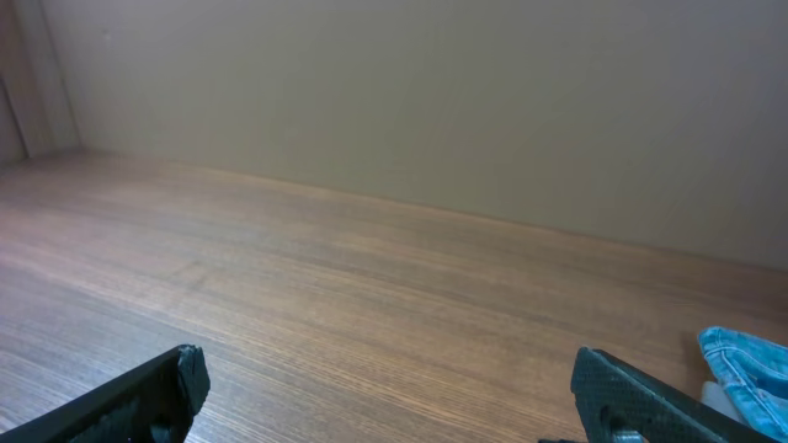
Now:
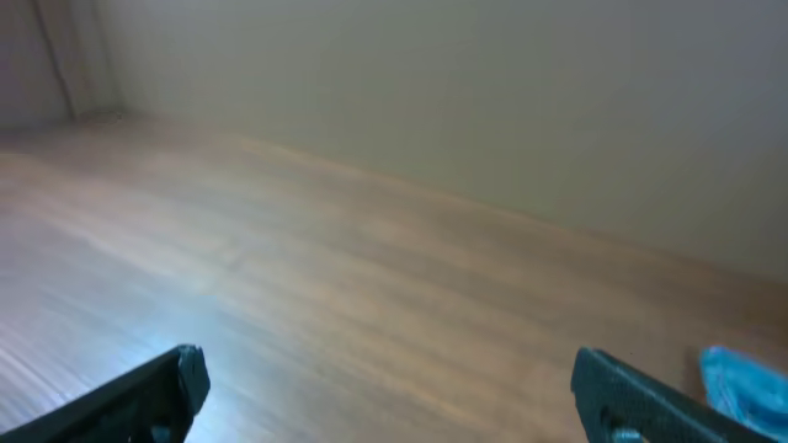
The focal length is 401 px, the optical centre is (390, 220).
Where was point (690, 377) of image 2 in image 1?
[689, 358]
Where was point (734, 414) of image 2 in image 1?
[741, 385]
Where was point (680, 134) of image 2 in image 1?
[641, 123]
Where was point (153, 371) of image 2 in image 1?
on the gripper
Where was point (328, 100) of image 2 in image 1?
[294, 122]
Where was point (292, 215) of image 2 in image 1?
[259, 234]
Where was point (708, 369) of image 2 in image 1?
[708, 346]
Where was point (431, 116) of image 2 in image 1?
[398, 128]
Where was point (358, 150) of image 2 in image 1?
[328, 171]
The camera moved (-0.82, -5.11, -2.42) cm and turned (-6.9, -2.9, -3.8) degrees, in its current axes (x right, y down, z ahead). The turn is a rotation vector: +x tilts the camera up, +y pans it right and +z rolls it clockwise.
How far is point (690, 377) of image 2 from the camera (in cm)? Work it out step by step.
In image 1: (689, 358)
Lens distortion: small
Corrected for the turn = (689, 358) rotated by (6.9, 2.9, 3.8) degrees = (701, 330)
Disparity in y = 330 − 377 = -47 px
Pixels from centre = 330 − 220 = 110 px
Depth = (focal length × move down − pixels from centre × move ahead) ÷ disparity = (401 × (-5.11) − 110 × (-2.42)) ÷ (-47) = (-2049.11 − (-266.2)) ÷ (-47) = -1782.91 ÷ (-47) = 37.9 cm
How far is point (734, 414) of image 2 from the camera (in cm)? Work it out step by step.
In image 1: (741, 385)
Lens distortion: small
Corrected for the turn = (741, 385) rotated by (6.9, 2.9, 3.8) degrees = (751, 360)
Disparity in y = 360 − 414 = -54 px
Pixels from centre = 360 − 220 = 140 px
Depth = (focal length × move down − pixels from centre × move ahead) ÷ disparity = (401 × (-5.11) − 140 × (-2.42)) ÷ (-54) = (-2049.11 − (-338.8)) ÷ (-54) = -1710.31 ÷ (-54) = 31.7 cm
